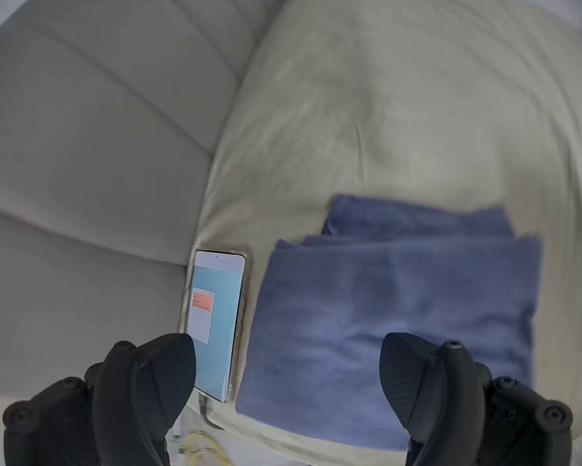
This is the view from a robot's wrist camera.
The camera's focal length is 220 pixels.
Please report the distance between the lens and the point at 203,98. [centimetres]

27.1 centimetres.

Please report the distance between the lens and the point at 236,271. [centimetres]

22.1 centimetres.

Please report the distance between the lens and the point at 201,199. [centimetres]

28.7 centimetres.

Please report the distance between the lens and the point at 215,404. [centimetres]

19.9 centimetres.

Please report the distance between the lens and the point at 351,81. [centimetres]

24.7 centimetres.

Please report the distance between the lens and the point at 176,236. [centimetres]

25.1 centimetres.

